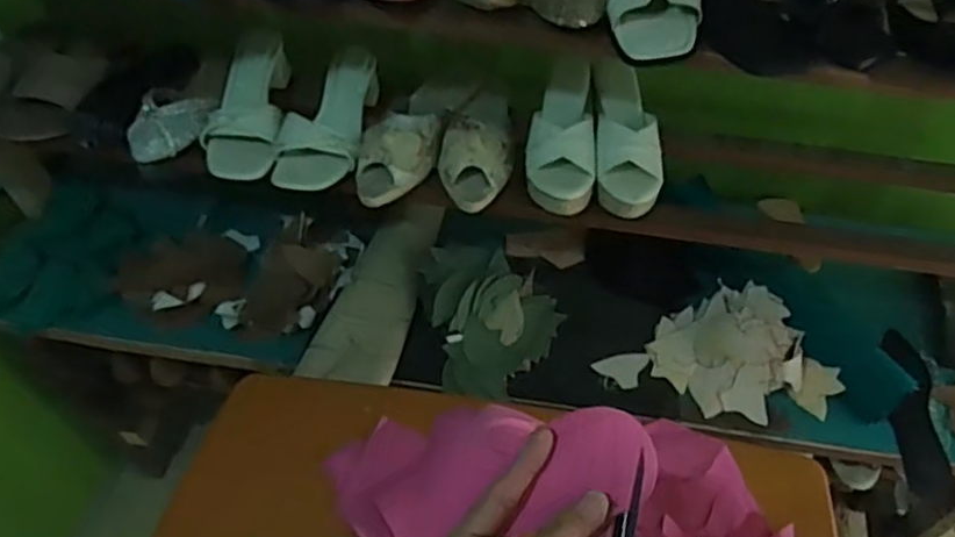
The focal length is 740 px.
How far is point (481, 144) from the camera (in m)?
0.891
